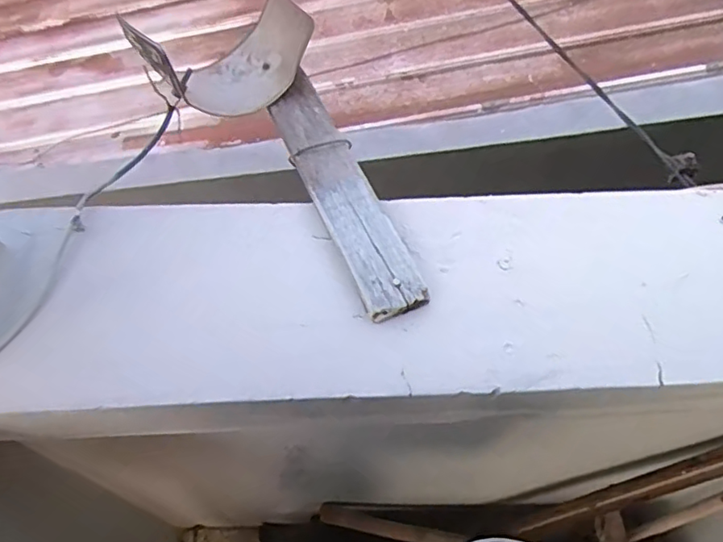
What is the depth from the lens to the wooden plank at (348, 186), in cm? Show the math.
Edge pixels: (290, 85), (404, 313)
Real size parallel to the image plane: about 26.6 cm
Size in pixels = sqrt((404 - 290)^2 + (313 - 85)^2) = 255 px
Focal length: about 570 px
Depth = focal length * real size / size in pixels = 570 * 26.6 / 255 = 59.5 cm
